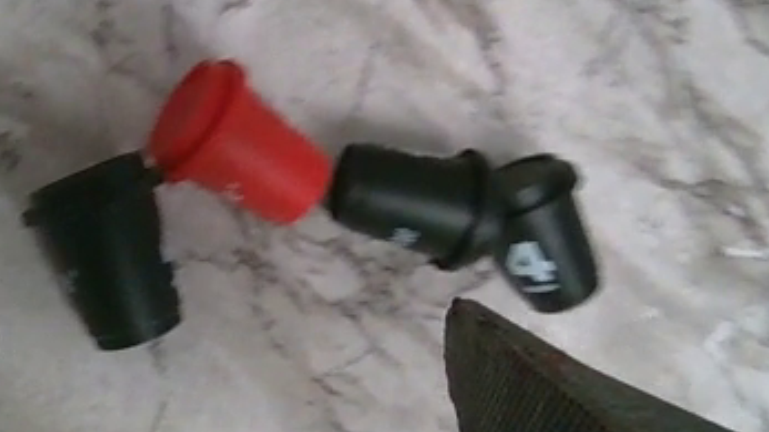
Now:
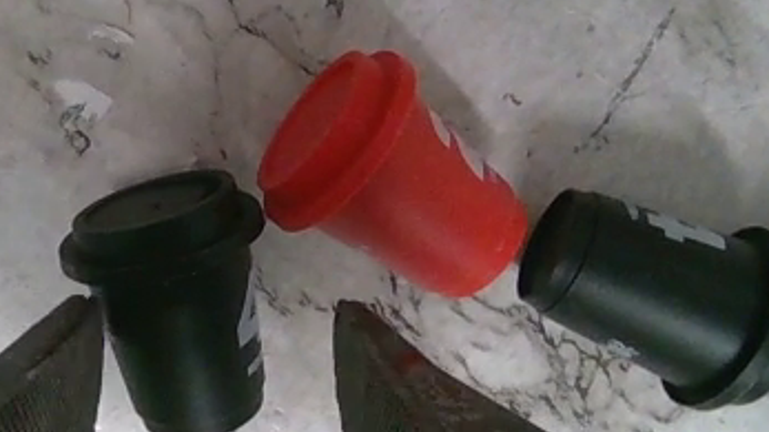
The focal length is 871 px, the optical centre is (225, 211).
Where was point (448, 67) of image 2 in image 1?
[252, 84]
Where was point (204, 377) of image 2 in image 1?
[139, 288]
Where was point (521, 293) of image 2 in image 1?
[334, 215]
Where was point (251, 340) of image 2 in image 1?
[169, 262]
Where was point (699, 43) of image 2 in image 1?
[397, 56]
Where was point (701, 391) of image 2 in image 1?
[455, 255]
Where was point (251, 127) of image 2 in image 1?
[130, 136]
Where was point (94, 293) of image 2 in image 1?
[59, 237]
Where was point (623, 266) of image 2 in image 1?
[393, 176]
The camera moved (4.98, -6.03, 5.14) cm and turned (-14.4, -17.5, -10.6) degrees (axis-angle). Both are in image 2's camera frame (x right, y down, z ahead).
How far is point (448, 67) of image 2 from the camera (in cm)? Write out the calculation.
Match in image 1: (252, 84)
Lens distortion: small
Corrected for the turn = (252, 84) rotated by (14.4, 17.5, 10.6) degrees = (592, -135)
Shift in y = -135 - 67 = -202 px
Pixels from centre = -135 - 211 = -346 px
Depth = (focal length · move down - pixels from centre · move ahead) / shift = (871 · (-6.03) - (-346) · 5.14) / (-202) = (-5252.13 - (-1778.44)) / (-202) = -3473.69 / (-202) = 17.2 cm
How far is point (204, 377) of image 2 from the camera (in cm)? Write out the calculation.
Match in image 1: (139, 288)
Lens distortion: small
Corrected for the turn = (139, 288) rotated by (14.4, 17.5, 10.6) degrees = (416, 74)
Shift in y = 74 - 377 = -303 px
Pixels from centre = 74 - 211 = -137 px
Depth = (focal length · move down - pixels from centre · move ahead) / shift = (871 · (-6.03) - (-137) · 5.14) / (-303) = (-5252.13 - (-704.18)) / (-303) = -4547.95 / (-303) = 15.0 cm
